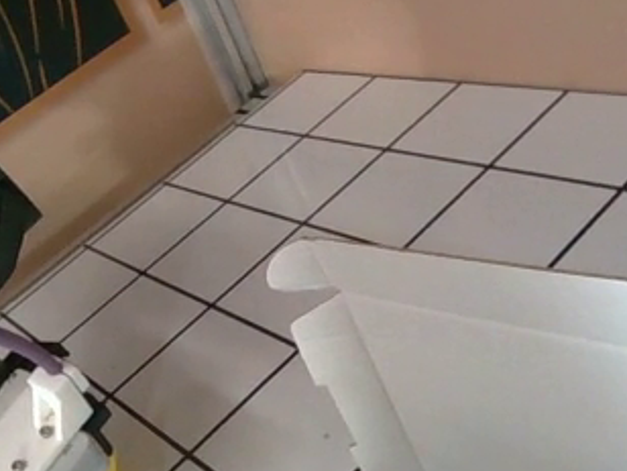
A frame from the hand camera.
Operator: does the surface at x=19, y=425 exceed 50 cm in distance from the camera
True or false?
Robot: false
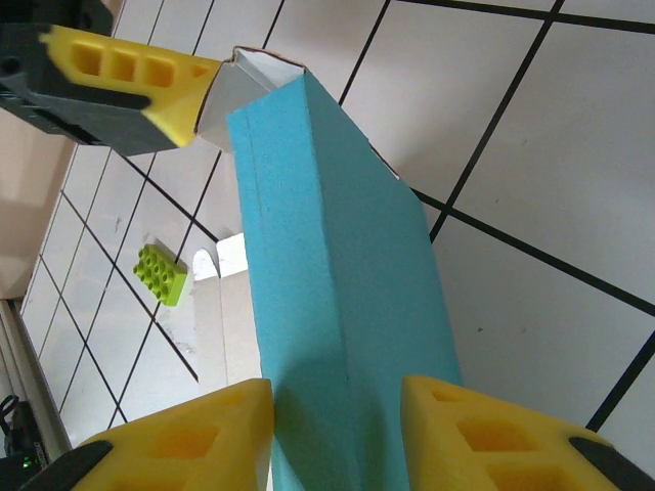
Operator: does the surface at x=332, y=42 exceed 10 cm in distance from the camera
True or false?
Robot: true
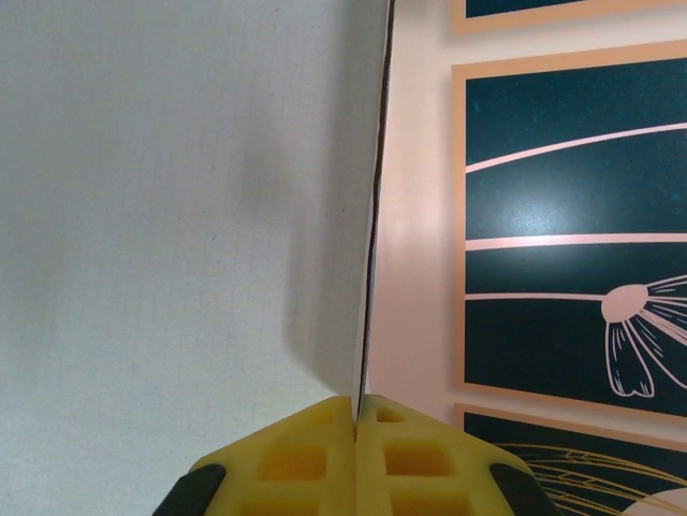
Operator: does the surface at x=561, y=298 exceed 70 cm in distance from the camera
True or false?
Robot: false
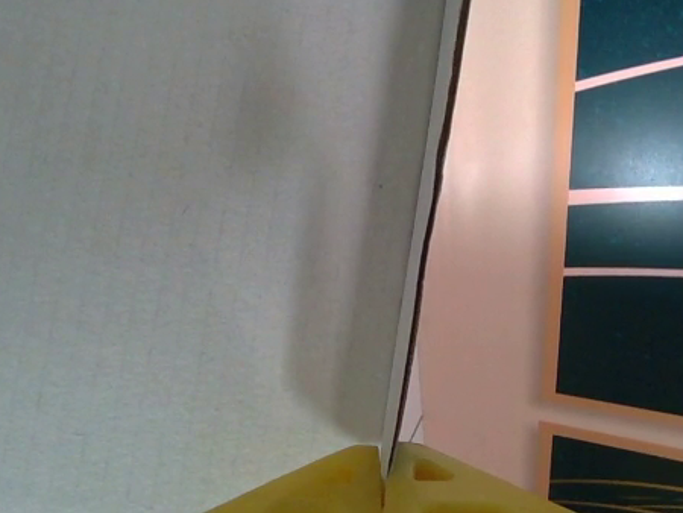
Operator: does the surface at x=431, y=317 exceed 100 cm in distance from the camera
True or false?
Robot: false
